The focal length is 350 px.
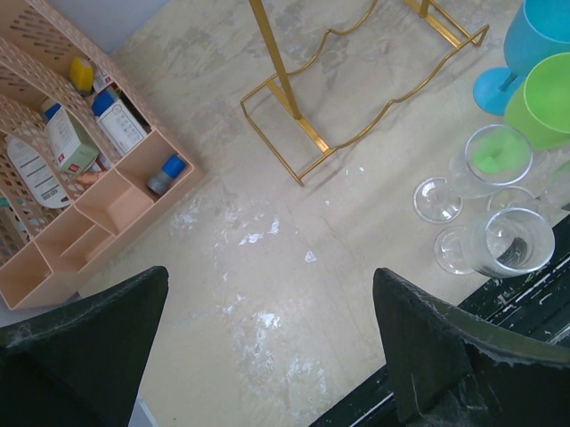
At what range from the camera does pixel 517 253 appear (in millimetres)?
345

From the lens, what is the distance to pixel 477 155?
11.75 inches

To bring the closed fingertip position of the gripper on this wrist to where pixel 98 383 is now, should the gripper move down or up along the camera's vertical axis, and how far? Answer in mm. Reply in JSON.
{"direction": "down", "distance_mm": 21}

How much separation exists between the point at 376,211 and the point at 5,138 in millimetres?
648

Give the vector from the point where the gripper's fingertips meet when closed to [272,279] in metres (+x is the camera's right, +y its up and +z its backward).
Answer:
(-0.016, -0.070, -0.370)

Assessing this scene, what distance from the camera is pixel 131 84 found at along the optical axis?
60.2cm

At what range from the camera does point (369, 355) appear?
1.577 feet

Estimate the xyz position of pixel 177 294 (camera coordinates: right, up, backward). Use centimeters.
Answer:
(-17.5, -12.1, -54.1)

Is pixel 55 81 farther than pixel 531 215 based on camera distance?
Yes

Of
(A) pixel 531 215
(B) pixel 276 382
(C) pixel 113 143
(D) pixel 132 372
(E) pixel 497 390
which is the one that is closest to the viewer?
(E) pixel 497 390

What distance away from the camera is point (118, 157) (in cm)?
53.5

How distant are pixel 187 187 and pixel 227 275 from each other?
153 millimetres

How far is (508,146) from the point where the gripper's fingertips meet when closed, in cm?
25.6

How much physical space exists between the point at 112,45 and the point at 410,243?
0.62m

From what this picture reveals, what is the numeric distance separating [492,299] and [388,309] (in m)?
0.42

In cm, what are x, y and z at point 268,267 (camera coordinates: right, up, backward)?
(-3.1, -7.6, -52.2)

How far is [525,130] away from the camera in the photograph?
356mm

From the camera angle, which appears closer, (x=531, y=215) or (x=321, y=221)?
(x=531, y=215)

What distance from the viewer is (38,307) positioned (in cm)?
52.7

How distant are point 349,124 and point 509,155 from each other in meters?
0.27

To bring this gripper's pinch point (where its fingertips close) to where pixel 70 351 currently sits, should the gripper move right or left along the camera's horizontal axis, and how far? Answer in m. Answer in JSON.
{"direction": "left", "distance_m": 0.044}

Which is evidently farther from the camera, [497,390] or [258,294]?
[258,294]

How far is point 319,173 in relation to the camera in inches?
20.87

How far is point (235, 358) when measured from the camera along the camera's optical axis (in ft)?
1.68

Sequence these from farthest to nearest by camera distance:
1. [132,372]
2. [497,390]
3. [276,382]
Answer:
[276,382]
[132,372]
[497,390]

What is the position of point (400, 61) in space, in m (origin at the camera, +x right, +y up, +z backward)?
(0.172, 0.240, -0.533)

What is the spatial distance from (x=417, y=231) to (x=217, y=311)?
1.042 ft
